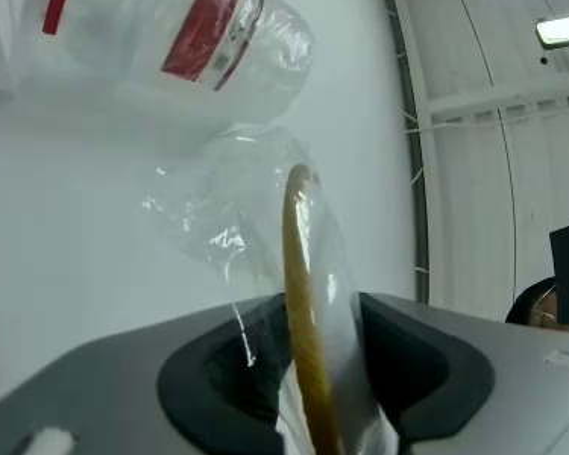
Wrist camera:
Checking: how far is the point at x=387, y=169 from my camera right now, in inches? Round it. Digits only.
46

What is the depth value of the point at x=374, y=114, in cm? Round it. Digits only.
108

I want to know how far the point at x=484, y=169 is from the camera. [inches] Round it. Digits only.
48

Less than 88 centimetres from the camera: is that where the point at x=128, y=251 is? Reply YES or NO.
YES

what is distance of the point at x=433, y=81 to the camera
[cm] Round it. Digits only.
139

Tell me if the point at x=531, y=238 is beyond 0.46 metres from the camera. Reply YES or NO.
YES

